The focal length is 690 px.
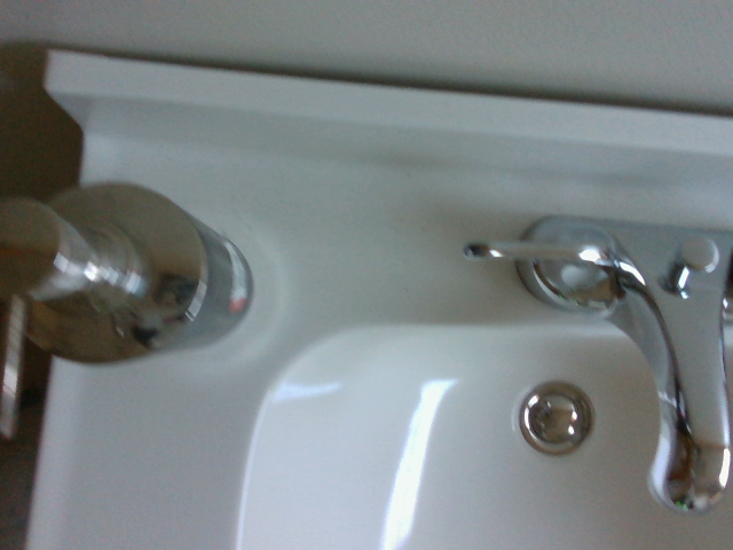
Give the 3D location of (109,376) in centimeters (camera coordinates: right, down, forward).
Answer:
(-13.3, 5.6, 36.0)

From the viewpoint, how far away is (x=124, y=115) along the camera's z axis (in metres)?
0.33

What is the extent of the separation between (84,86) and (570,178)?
0.807ft

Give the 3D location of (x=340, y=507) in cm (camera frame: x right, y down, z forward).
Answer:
(-1.5, 13.0, 38.0)

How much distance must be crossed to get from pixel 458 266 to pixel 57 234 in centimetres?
23.9

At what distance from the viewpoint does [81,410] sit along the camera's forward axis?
358mm

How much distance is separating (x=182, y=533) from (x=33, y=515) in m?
0.07

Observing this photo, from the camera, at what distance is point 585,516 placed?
0.47m

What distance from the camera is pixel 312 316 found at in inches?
14.50

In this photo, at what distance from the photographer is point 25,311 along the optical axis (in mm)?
167

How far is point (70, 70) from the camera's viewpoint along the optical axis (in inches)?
12.16

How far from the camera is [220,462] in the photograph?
362mm

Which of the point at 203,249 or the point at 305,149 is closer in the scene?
the point at 203,249

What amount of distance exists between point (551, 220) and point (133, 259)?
0.781 ft

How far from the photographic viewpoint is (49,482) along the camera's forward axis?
13.96 inches

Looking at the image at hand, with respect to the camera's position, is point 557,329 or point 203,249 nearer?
point 203,249

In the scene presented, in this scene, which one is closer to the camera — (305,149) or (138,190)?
(138,190)

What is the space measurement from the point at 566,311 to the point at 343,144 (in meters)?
0.15

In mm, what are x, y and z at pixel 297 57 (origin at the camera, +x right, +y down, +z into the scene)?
(-32, -95, 316)

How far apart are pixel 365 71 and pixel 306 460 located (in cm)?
20.2

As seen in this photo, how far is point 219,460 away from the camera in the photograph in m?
0.36
